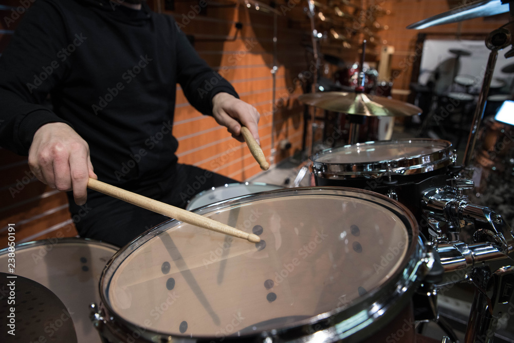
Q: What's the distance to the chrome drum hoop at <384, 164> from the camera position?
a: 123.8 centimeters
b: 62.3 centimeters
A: b
